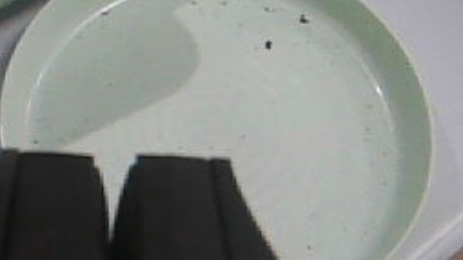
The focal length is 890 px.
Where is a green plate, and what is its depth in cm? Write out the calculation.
Position in the image: (242, 102)
Opposite edges: (41, 9), (427, 191)
Size in the image = √((427 - 41)² + (191 - 9)²) = 427 px
Real size ≈ 18.4 cm
Distance from the camera = focal length · real size / size in the image = 890 · 18.4 / 427 = 38.4 cm
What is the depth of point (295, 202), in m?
0.37
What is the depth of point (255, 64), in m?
0.41
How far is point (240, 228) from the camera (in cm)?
9.9
